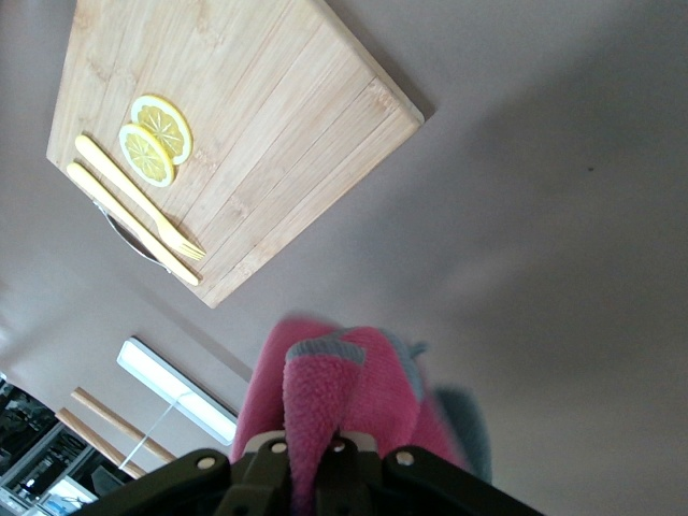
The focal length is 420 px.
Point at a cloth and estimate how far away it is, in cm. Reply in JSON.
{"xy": [326, 378], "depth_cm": 12.9}
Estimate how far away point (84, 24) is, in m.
0.318
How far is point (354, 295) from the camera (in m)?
0.390
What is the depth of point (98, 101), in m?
0.361
